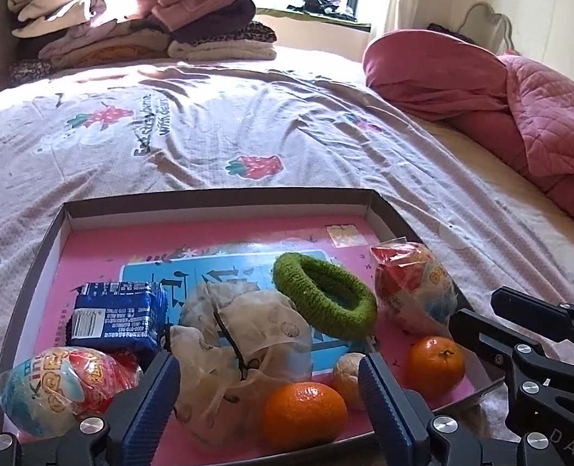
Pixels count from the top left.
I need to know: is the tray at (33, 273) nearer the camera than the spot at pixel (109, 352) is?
no
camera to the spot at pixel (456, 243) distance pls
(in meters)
I'd say 0.323 m.
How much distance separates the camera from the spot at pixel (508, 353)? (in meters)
Looks like 0.117 m.
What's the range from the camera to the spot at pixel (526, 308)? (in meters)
I'd estimate 0.153 m.
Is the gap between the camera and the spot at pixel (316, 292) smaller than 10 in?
yes
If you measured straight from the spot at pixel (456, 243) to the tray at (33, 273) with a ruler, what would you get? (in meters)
I'd say 0.383 m.
